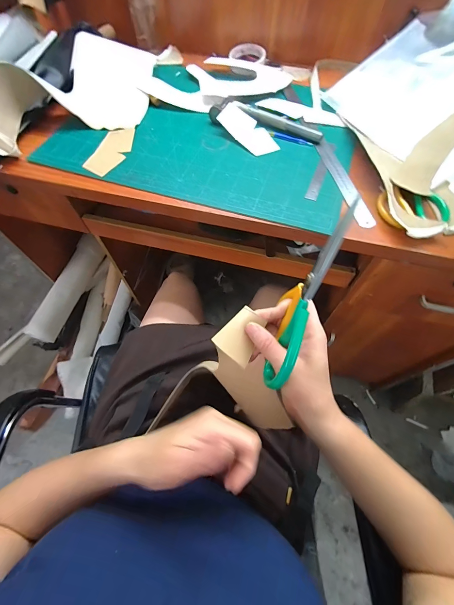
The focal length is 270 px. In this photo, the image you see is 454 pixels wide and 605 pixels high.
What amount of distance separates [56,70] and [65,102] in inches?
4.85

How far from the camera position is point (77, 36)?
0.616 meters

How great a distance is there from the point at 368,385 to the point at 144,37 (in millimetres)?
1289

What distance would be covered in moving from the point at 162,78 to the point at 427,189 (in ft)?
2.049

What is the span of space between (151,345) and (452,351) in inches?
27.73

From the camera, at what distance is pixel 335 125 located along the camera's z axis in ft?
1.891

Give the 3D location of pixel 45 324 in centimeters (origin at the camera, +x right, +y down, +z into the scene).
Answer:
(-57.1, 7.0, 86.3)

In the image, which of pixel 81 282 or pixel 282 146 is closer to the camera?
pixel 282 146

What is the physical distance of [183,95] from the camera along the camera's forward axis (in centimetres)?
62.8

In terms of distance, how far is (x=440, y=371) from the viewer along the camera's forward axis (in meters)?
0.732

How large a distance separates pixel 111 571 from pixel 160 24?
1057 millimetres

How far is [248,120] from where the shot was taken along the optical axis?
564 mm

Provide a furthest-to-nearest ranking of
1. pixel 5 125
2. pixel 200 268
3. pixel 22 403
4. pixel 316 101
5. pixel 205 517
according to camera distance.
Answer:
pixel 200 268
pixel 316 101
pixel 5 125
pixel 22 403
pixel 205 517

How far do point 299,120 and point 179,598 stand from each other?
0.751 metres

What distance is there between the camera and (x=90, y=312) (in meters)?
0.970

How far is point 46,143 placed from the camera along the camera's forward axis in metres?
0.560

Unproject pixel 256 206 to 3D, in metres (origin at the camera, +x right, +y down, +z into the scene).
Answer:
(0.052, -0.166, 0.473)

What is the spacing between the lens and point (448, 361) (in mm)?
684

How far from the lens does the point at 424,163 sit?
1.592 ft

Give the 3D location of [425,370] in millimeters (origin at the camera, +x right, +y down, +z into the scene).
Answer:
(545, 188, 753)

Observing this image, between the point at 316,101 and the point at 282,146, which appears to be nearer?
the point at 282,146

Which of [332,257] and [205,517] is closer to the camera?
[332,257]

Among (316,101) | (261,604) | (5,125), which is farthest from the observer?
(316,101)
